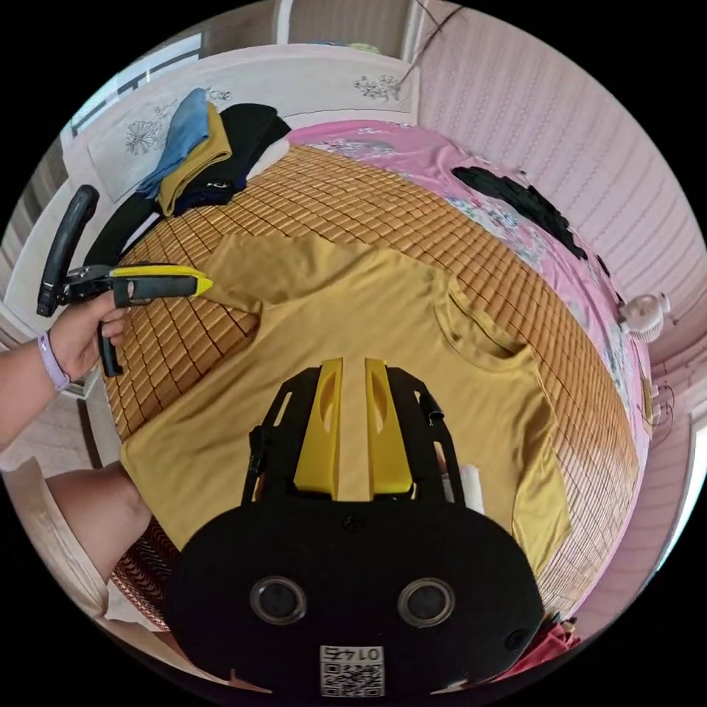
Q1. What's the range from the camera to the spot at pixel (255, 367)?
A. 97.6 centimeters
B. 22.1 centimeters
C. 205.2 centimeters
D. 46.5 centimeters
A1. B. 22.1 centimeters

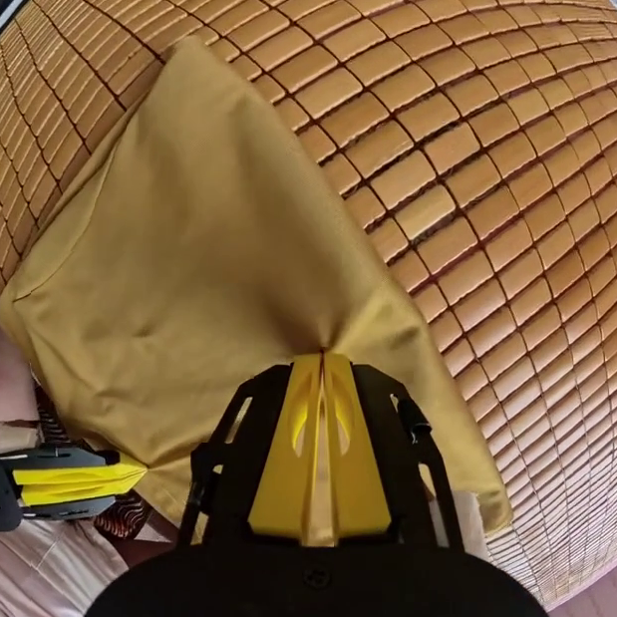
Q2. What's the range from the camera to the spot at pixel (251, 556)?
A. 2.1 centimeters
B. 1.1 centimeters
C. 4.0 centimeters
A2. C. 4.0 centimeters

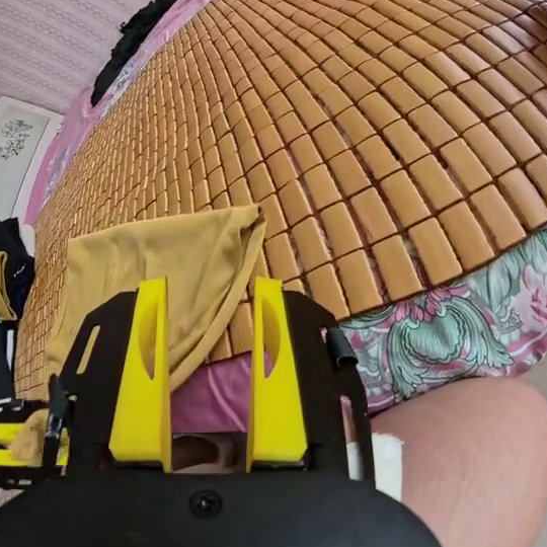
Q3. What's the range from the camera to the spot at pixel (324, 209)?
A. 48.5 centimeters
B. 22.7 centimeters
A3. B. 22.7 centimeters

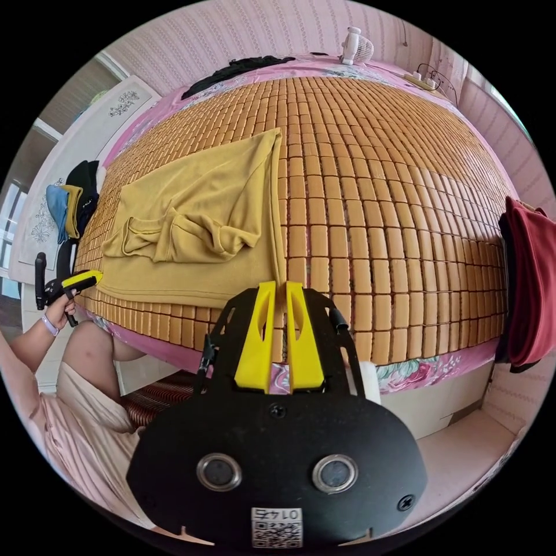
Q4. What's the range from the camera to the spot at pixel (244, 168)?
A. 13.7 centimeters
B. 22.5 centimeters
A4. B. 22.5 centimeters

